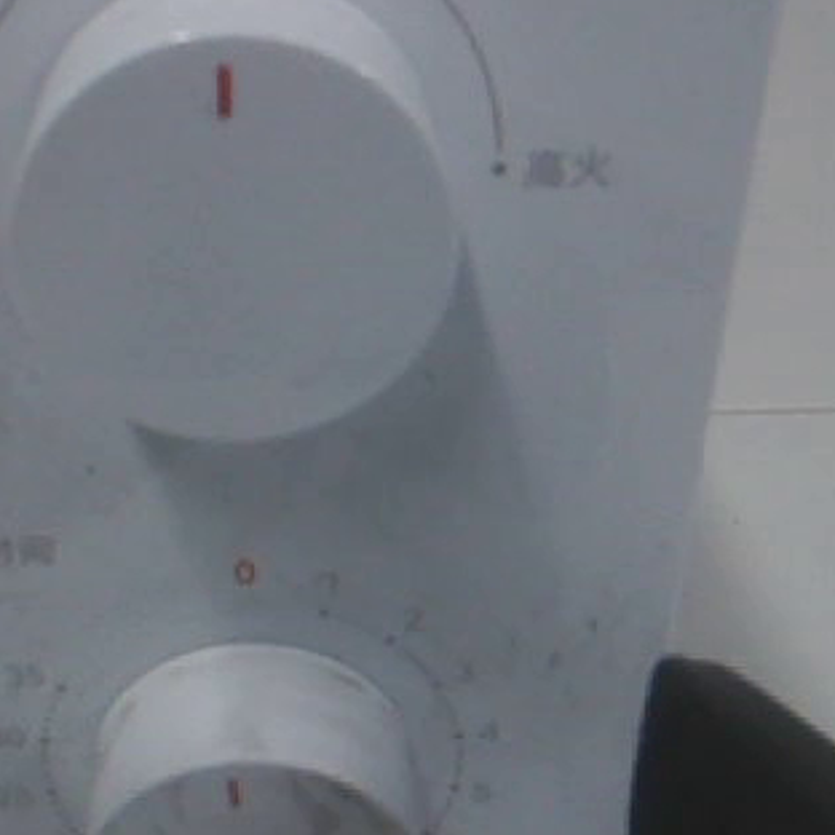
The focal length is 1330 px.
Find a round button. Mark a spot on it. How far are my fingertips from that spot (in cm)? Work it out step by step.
Where the fingertips would meet: at (257, 755), depth ~ 12.0 cm
Round button: at (234, 239), depth ~ 10.8 cm
Forward = object depth - fingertip depth = 10.8 - 12.0 = -1.2 cm
Right of the fingertips ~ -0.2 cm
Down from the fingertips ~ -4.5 cm
Straight-line distance = sqrt(forward**2 + right**2 + down**2) = sqrt((-1.2)**2 + (-0.2)**2 + (-4.5)**2) = 4.7 cm
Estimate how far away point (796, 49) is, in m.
0.761
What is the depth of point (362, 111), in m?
0.103
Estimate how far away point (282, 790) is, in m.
0.139
